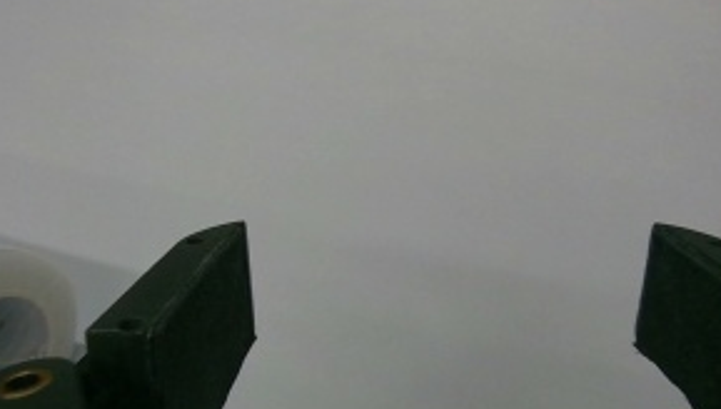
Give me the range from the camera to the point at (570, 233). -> About 0.207 m.
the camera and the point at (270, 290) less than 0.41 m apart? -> Yes.
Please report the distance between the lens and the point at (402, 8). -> About 0.356 m.
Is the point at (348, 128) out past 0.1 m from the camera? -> Yes.
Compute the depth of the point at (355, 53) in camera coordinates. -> About 0.313 m.
